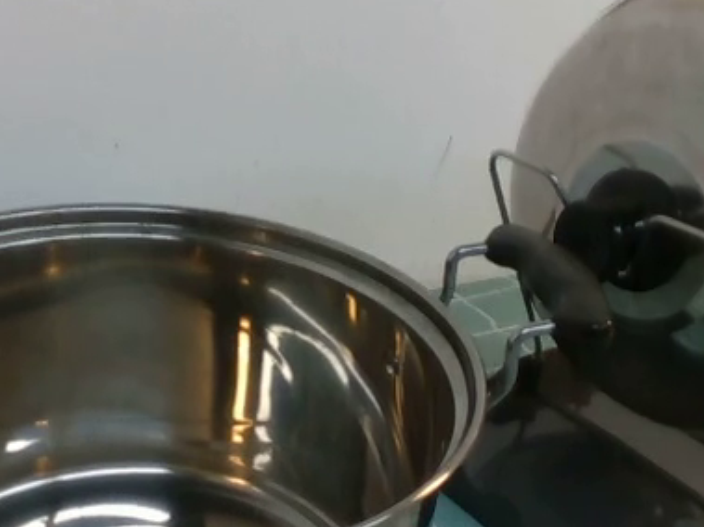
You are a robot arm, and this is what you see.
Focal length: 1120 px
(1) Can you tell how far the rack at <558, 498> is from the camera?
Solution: roughly 0.55m
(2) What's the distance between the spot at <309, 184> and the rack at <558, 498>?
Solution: roughly 0.24m
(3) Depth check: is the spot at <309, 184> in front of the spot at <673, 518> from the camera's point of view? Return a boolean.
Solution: false
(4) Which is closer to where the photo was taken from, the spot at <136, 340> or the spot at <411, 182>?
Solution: the spot at <136, 340>
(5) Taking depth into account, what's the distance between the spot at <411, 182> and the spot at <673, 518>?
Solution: roughly 0.27m
